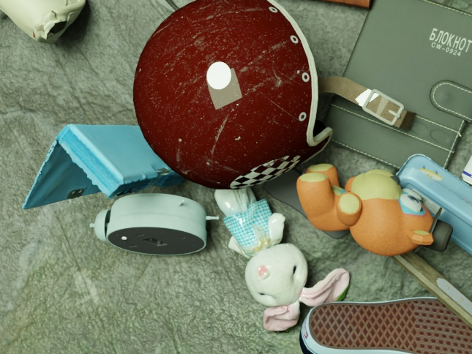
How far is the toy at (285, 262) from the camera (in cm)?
81.6
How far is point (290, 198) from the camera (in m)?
0.850
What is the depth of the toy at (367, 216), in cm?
75.3
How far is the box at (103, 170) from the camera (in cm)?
79.7
